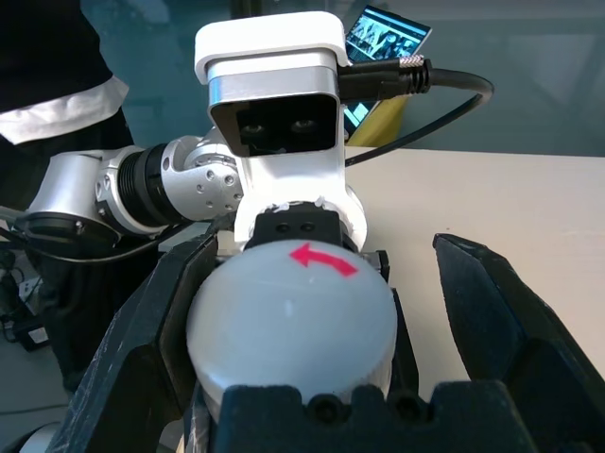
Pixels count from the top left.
How much distance separates the camera from the white cuff at pixel (x=71, y=110)? Use a full sentence.
The distance between the lens and the white cuff at pixel (x=71, y=110) is 25.2 inches.
Which of these two is further from the camera: the spot at (x=157, y=67), the spot at (x=508, y=86)? Use a full sentence.
When the spot at (x=157, y=67) and the spot at (x=508, y=86) are compared by camera distance, the farther is the spot at (x=157, y=67).
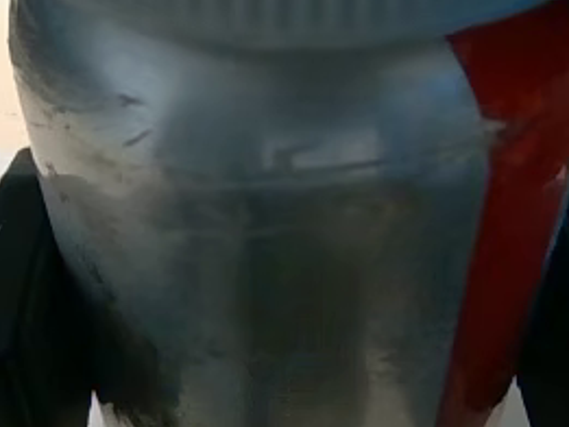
How much distance separates the camera from the bottle at pixel (x=269, y=236)? Use a full sentence.
The distance between the lens and the bottle at pixel (x=269, y=236) is 2.9 inches.
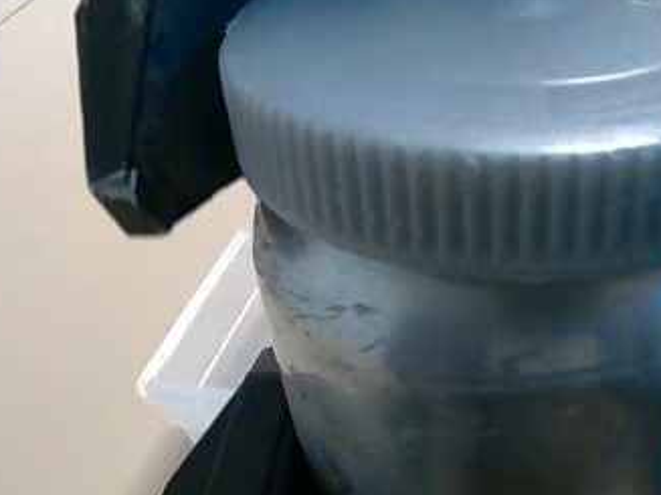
How much distance separates the camera from the spot at (x=140, y=85)? Use a full sentence.
The distance between the lens and the spot at (x=140, y=85) is 3.2 inches.
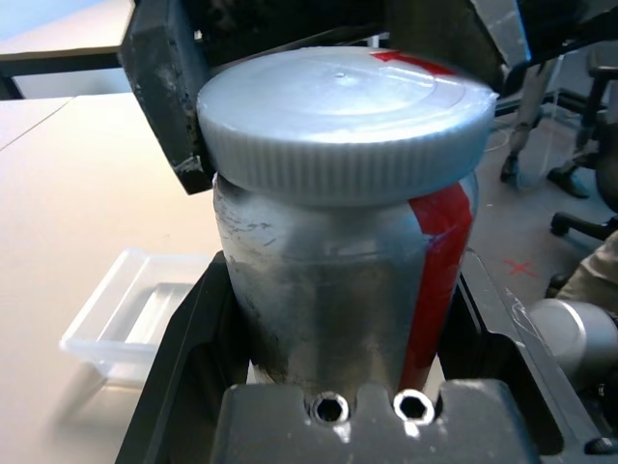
How much distance separates the camera from the bottle at pixel (x=329, y=291)? Use a full sentence.
The distance between the lens and the bottle at pixel (x=329, y=291) is 3.1 inches.
